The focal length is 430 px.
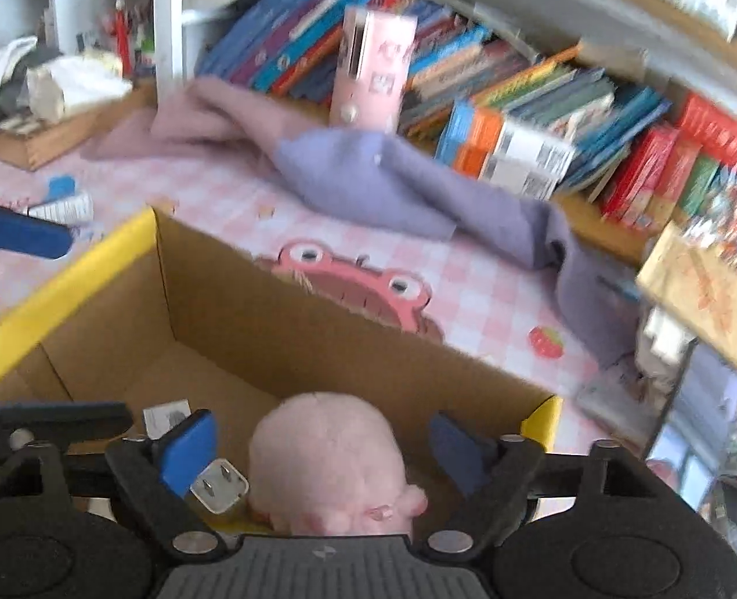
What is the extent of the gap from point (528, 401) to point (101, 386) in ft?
0.82

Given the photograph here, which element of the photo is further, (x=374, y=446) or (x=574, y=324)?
(x=574, y=324)

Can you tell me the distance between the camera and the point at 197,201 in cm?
43.0

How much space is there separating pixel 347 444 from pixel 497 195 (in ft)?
1.11

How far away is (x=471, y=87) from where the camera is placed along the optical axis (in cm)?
47.4

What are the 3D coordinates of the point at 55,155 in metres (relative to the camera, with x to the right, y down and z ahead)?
(-0.421, -0.205, 0.456)

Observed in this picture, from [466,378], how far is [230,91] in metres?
0.45

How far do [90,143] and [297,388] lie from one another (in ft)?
1.66

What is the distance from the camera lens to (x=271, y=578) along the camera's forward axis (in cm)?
4.6

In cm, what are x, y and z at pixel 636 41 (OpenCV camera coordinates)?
(38.8, -35.9, 44.1)

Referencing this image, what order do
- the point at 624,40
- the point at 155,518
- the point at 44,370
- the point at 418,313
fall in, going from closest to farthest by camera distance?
the point at 155,518 → the point at 44,370 → the point at 418,313 → the point at 624,40

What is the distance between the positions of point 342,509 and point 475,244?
1.181ft

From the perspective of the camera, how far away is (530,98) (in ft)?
1.49

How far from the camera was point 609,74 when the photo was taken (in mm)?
423

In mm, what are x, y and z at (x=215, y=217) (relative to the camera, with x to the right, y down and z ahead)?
(-153, -84, 415)

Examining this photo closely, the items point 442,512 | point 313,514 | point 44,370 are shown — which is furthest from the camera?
point 442,512

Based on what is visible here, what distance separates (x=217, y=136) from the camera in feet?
1.53

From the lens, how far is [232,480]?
8.21 inches

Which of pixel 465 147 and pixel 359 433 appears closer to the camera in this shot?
pixel 359 433

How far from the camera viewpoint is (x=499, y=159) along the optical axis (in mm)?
464

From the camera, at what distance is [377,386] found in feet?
0.74

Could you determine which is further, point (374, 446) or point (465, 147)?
point (465, 147)

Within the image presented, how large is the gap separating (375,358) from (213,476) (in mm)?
108
